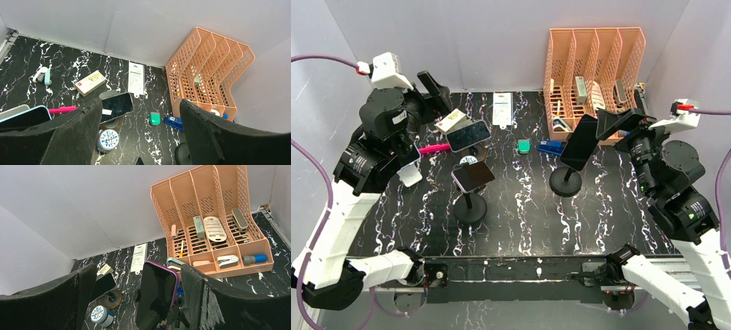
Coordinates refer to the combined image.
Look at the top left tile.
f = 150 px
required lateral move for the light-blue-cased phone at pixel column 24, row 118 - Left
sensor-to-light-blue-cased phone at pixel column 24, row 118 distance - 0.376 m
